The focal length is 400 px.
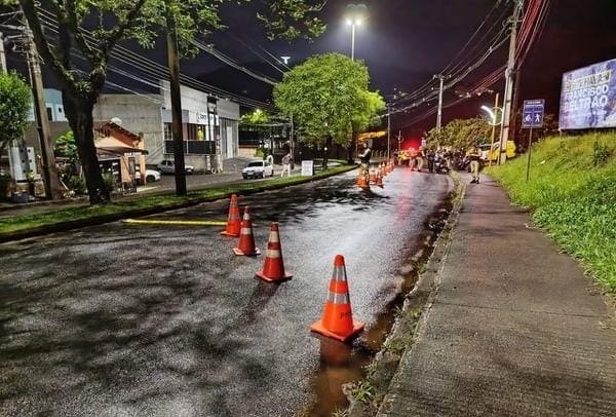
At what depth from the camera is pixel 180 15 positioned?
12500mm

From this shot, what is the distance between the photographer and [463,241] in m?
7.25

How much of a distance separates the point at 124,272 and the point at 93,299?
99 centimetres

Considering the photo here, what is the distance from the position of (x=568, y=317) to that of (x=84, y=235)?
334 inches

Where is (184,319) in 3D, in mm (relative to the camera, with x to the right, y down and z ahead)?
(-1309, 1178, 4191)

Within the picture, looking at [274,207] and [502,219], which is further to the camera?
[274,207]

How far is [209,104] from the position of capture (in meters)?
46.2

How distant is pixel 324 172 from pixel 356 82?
31.3 ft

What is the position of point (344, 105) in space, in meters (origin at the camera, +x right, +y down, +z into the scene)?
(2.94, -8.32, 31.94)

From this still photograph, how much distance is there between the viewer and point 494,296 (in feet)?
15.0

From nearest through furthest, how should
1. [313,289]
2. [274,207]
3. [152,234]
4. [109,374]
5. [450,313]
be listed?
[109,374], [450,313], [313,289], [152,234], [274,207]

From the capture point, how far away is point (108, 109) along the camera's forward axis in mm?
38969

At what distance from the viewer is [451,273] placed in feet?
17.9

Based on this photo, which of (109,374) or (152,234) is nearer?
(109,374)

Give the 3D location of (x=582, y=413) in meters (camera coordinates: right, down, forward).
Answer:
(1.77, 1.32, 2.56)

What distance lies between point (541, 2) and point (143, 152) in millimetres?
22680

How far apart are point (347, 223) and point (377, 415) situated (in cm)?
705

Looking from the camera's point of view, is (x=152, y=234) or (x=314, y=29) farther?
(x=314, y=29)

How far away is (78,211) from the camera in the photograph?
1073cm

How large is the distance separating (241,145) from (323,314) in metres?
73.9

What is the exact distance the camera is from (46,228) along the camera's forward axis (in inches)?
340

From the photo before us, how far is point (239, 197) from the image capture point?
14945mm

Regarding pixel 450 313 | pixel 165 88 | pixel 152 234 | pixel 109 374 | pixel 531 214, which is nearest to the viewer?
pixel 109 374
